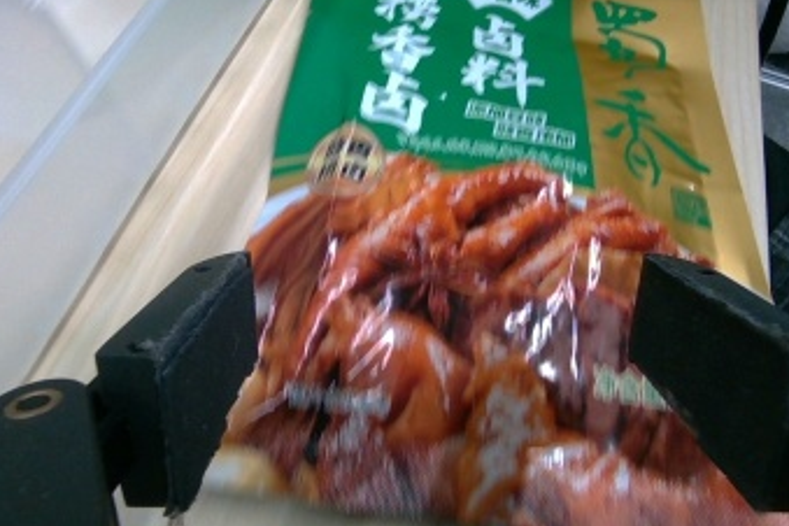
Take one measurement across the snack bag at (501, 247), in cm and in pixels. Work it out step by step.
Real size ~ 15.9 cm
Opposite edges: (250, 247), (755, 247)
Apparent size = 755 - 250 = 505 px
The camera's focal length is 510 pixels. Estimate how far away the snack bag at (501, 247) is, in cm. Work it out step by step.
Depth = focal length * real size / apparent size = 510 * 15.9 / 505 = 16.1 cm
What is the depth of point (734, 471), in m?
0.073
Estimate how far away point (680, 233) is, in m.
0.155
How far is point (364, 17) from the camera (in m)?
0.187
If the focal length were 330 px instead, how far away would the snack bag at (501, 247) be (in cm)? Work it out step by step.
Depth = focal length * real size / apparent size = 330 * 15.9 / 505 = 10.4 cm
